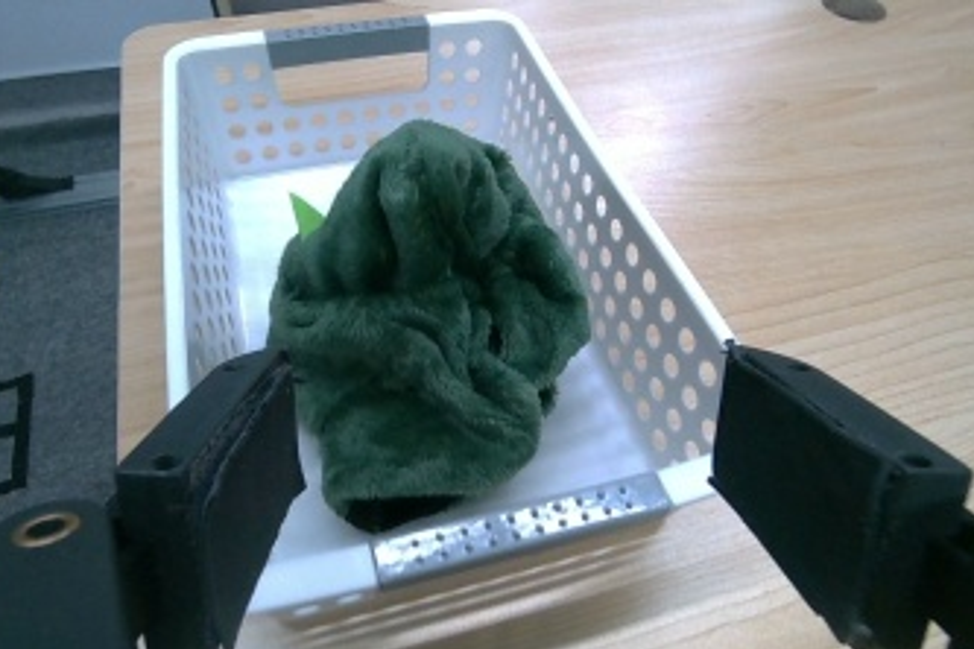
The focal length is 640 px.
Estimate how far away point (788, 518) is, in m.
0.084
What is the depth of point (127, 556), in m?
0.066
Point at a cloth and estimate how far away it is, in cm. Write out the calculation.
Pixel: (422, 334)
Edge pixels: (364, 155), (490, 488)
Apparent size = √((490 - 364)² + (488 - 155)²) = 356 px
Real size ≈ 11.7 cm
Depth = focal length · real size / apparent size = 640 · 11.7 / 356 = 21.0 cm
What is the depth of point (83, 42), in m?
1.286
